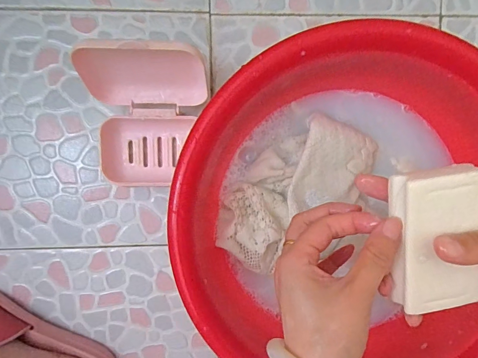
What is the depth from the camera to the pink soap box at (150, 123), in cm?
37.2
